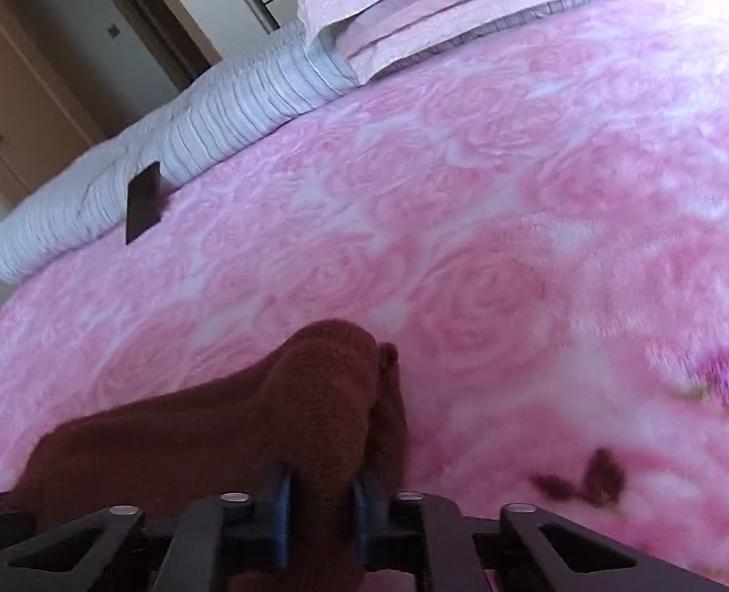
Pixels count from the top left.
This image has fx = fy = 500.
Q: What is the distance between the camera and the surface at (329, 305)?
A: 30.8 cm
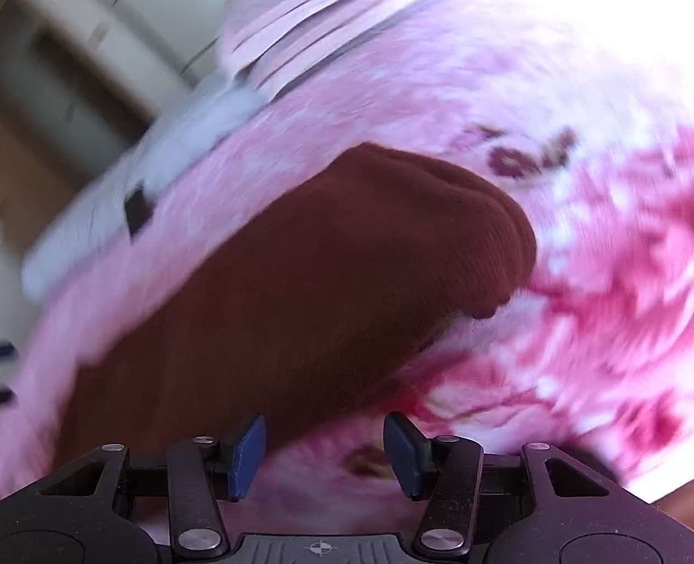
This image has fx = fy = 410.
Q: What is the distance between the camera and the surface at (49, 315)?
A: 95.5 cm
